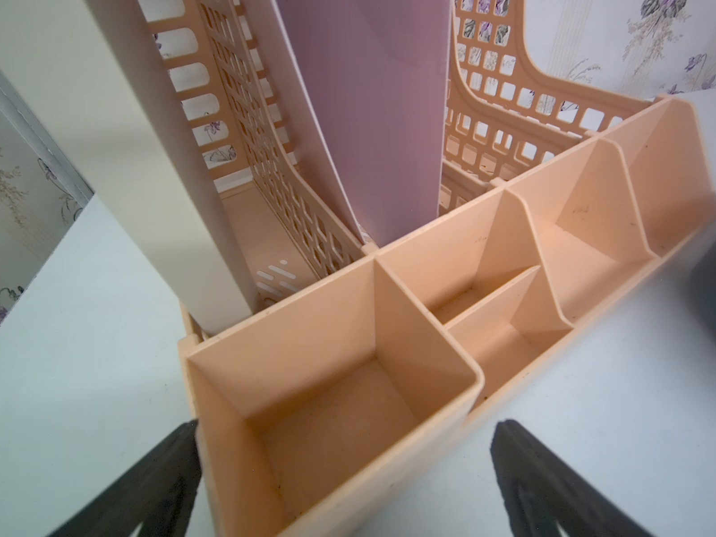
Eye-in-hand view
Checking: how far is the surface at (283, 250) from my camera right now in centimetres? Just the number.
27.2
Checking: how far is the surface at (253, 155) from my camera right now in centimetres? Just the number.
30.1
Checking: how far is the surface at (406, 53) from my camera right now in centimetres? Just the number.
12.6
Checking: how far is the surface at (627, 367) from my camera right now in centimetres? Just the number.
18.7
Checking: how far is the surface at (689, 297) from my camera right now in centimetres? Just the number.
21.4
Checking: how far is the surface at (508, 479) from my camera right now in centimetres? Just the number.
8.9
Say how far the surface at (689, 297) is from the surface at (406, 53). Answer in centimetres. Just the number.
25.0
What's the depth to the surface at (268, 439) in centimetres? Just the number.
16.5
